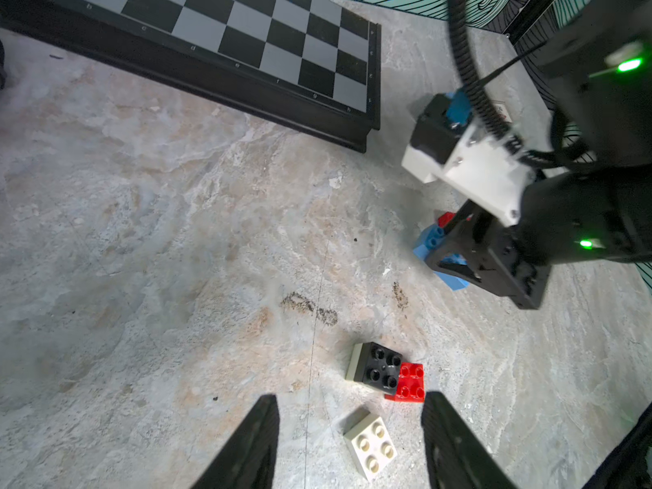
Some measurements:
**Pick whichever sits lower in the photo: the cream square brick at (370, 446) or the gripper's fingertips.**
the cream square brick at (370, 446)

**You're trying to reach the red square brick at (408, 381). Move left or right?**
right

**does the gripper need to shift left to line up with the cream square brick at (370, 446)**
no

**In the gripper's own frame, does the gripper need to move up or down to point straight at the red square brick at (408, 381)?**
down

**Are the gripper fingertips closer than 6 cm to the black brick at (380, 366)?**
no

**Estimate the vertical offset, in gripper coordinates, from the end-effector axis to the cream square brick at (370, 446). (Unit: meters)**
down by 0.144 m

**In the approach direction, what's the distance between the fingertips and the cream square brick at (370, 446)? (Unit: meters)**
about 0.067 m

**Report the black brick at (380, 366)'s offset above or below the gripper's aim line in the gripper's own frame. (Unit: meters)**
down by 0.098 m

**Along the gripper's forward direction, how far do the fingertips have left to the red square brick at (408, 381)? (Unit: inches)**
about 4.4 in

